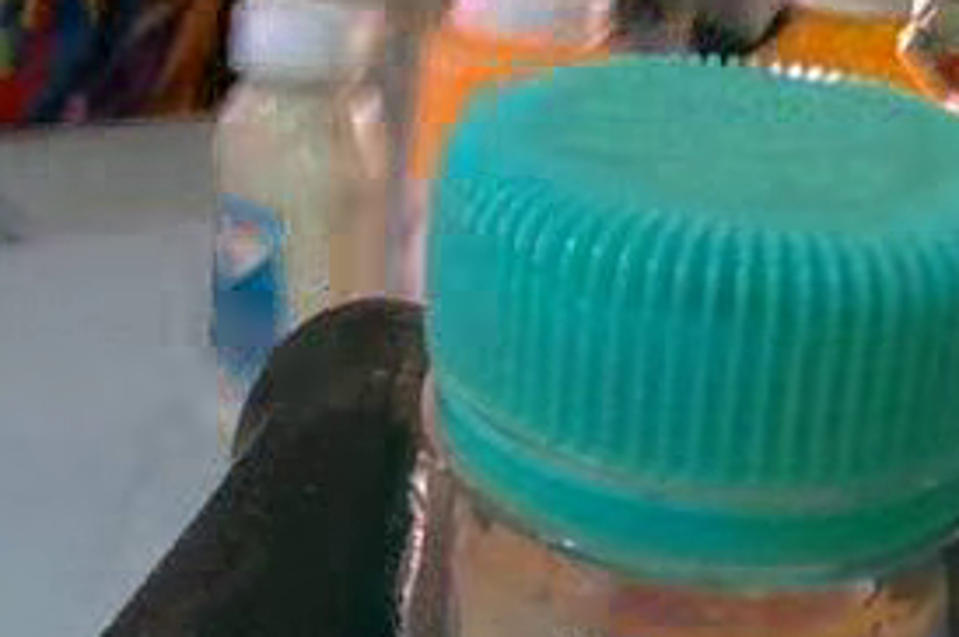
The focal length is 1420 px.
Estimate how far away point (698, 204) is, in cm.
6.4
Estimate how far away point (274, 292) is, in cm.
39.4
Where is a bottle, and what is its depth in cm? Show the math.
Pixel: (299, 159)
Endpoints: (217, 207), (381, 210)
Size in pixels = √((381 - 217)² + (210 - 207)²) = 164 px
Real size ≈ 4.7 cm
Depth = focal length · real size / size in pixels = 1420 · 4.7 / 164 = 40.7 cm
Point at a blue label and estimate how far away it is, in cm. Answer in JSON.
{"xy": [246, 253], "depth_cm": 39.1}
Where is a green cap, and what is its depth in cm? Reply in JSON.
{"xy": [729, 292], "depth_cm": 6.1}
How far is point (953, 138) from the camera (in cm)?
7.7
